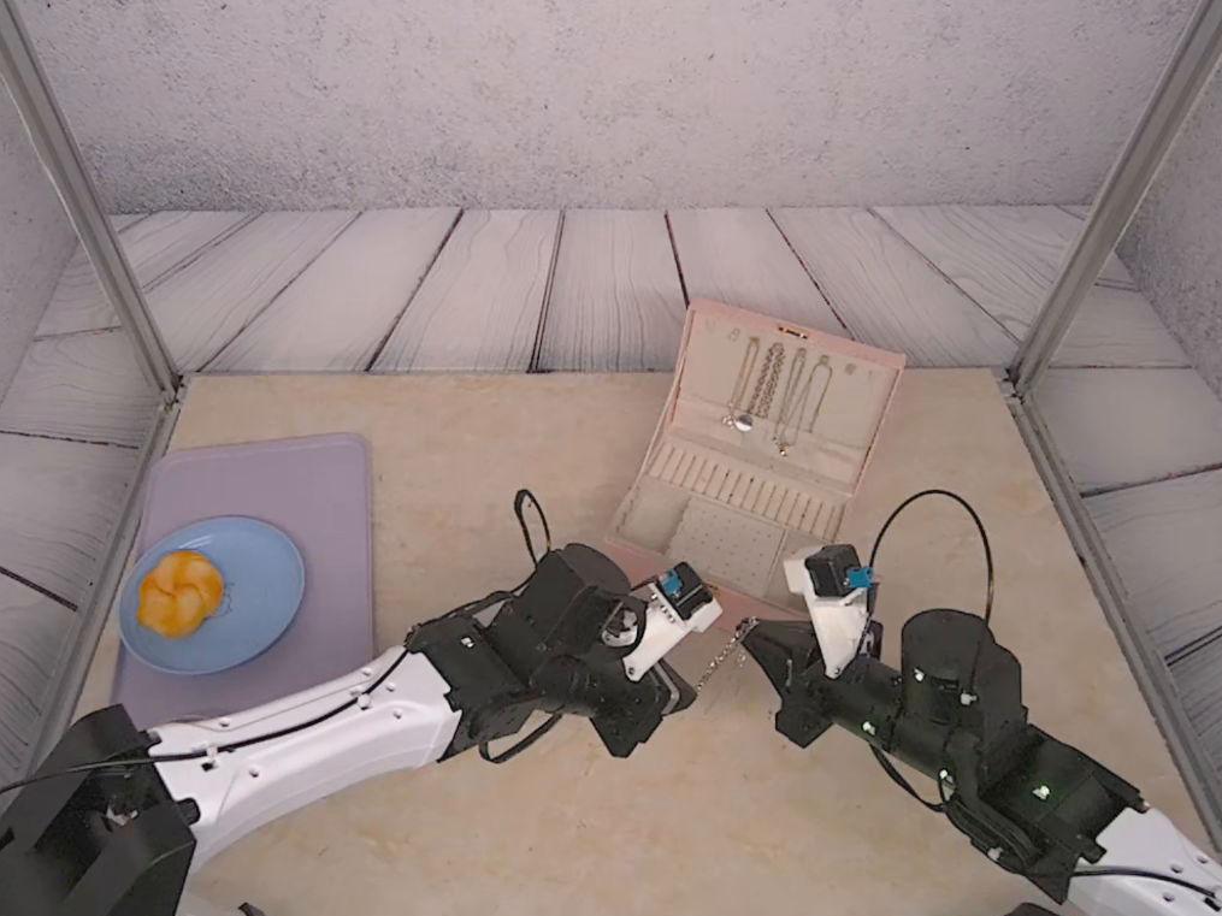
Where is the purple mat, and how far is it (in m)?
(329, 514), 1.077 m
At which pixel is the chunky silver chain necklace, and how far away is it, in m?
(763, 395), 1.009 m
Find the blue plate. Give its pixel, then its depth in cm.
(263, 567), 102.6 cm
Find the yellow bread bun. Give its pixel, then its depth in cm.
(178, 596), 97.8 cm
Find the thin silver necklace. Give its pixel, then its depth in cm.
(825, 372), 96.1 cm
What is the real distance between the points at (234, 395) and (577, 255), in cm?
50.6
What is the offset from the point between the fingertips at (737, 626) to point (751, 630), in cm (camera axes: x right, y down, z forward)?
0.8, -0.1, -1.8
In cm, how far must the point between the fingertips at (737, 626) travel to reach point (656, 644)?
9.3
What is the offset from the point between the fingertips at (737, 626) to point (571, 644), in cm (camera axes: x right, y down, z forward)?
-14.2, -1.2, -12.1
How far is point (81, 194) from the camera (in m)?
1.026
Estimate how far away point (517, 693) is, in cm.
59.6
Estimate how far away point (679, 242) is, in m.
1.113
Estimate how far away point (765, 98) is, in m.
0.975
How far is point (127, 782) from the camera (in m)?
0.472
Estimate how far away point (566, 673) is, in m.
0.663
